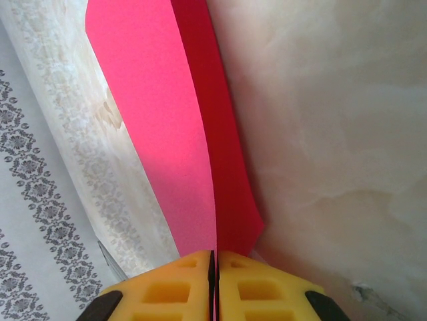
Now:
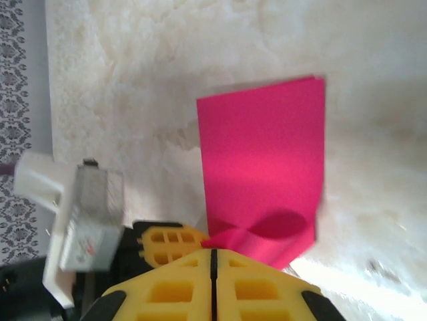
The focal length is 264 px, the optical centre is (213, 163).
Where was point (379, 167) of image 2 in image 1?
[329, 98]
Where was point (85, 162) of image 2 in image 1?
moved
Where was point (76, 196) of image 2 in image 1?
moved
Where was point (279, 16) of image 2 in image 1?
out of view
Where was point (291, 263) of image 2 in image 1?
hidden
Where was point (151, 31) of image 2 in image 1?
out of view
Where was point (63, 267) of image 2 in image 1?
out of view
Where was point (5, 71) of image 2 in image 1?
out of view
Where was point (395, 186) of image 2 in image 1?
[370, 136]
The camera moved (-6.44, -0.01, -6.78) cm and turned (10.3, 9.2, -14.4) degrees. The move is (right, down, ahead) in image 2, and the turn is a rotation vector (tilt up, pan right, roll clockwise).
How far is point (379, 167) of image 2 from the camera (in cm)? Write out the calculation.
Same point in image 1: (329, 98)
Lens distortion: small
Corrected for the turn = (329, 98) rotated by (-10.3, -9.2, 14.4) degrees = (286, 172)
Parallax in x = 286 - 379 = -93 px
Pixels from centre = 286 - 213 = 73 px
Depth = (focal length * move right - pixels from centre * move ahead) / parallax = (264 * (-6.44) - 73 * (-6.78)) / (-93) = (-1700.16 - (-494.94)) / (-93) = -1205.22 / (-93) = 13.0 cm
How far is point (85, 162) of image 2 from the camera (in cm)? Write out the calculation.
Same point in image 1: it moved, so can't triangulate
Depth ≈ 14.6 cm
